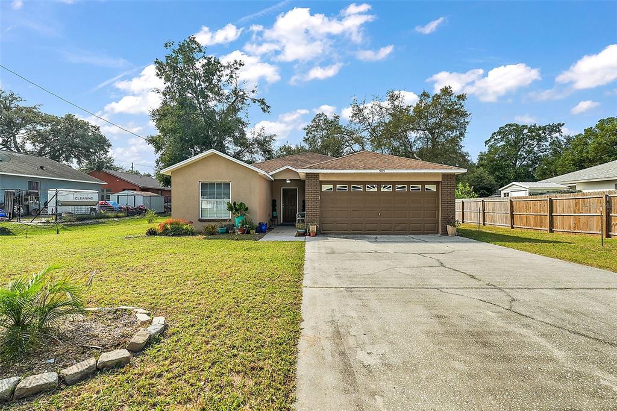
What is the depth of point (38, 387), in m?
2.37
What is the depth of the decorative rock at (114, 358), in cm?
272.9
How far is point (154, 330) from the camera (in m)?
3.32
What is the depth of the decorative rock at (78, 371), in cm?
255.1
